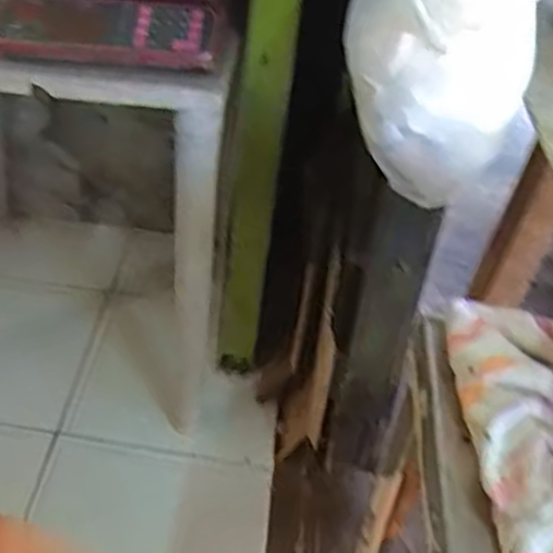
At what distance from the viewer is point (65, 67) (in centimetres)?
97.4

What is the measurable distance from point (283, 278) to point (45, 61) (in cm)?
61.5

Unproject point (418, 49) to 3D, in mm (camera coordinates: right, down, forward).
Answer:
(136, -219, 751)

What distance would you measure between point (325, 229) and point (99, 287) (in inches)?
27.39

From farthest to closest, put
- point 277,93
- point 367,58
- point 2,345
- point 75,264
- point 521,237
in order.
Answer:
point 75,264
point 2,345
point 277,93
point 521,237
point 367,58

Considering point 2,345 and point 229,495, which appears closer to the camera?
point 229,495

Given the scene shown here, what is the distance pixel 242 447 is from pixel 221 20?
0.730m

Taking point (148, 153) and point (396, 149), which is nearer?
point (396, 149)

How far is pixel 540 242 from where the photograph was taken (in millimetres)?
948

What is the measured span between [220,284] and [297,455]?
325 millimetres

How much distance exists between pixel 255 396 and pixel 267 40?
69.6 centimetres

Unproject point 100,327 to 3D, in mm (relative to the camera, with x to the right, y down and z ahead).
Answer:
(-373, 109, 1626)

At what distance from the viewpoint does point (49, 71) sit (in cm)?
97.9

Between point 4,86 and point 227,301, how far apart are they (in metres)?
0.601

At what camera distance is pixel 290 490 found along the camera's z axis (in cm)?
139.6

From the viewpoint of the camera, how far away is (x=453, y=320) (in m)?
0.725

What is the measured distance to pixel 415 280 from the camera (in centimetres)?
120.3

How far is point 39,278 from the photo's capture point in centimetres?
170.8

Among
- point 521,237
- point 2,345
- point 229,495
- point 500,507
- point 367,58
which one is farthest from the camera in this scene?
point 2,345

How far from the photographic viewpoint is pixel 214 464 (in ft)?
4.454

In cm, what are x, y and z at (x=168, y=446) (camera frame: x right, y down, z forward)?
(-19.1, 29.6, 137.0)

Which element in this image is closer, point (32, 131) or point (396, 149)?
point (396, 149)

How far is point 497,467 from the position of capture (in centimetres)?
59.5
